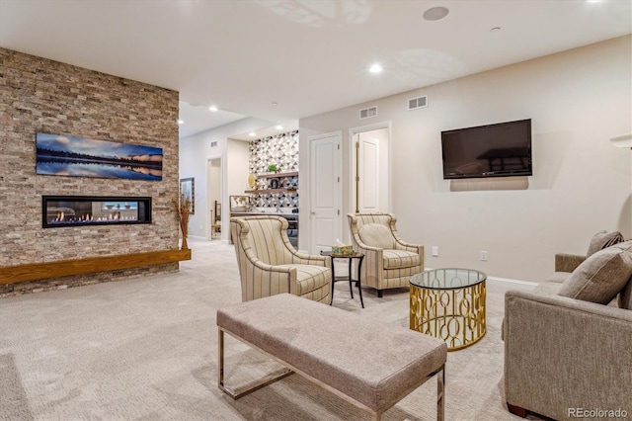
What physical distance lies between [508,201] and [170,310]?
410cm

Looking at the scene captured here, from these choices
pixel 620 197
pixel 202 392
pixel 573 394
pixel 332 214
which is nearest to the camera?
pixel 573 394

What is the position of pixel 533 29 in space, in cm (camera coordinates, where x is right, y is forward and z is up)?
(215, 344, 179)

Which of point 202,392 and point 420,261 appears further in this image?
point 420,261

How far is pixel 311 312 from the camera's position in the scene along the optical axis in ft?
6.01

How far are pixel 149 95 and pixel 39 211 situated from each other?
211 cm

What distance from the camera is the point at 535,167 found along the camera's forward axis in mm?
4164

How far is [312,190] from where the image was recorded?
6.82 metres

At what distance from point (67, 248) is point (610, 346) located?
17.2ft

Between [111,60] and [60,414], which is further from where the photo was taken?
[111,60]

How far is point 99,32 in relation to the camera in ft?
11.6

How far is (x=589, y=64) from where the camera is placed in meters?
3.81

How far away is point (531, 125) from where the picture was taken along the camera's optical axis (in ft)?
13.7

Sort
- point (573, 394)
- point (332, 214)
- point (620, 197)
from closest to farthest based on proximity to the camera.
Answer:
point (573, 394)
point (620, 197)
point (332, 214)

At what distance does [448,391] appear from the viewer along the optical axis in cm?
193

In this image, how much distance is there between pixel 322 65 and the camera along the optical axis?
4.37 meters

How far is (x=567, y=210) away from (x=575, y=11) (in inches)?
80.3

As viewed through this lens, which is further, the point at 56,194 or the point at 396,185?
the point at 396,185

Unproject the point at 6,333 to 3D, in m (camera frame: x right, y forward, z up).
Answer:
(-2.48, 2.79, -0.98)

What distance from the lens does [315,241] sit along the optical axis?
22.5 feet

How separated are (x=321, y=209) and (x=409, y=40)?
3592 mm

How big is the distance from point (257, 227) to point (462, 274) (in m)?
1.86

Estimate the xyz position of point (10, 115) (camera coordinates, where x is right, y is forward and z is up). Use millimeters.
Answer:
(-3466, 3961, 1081)
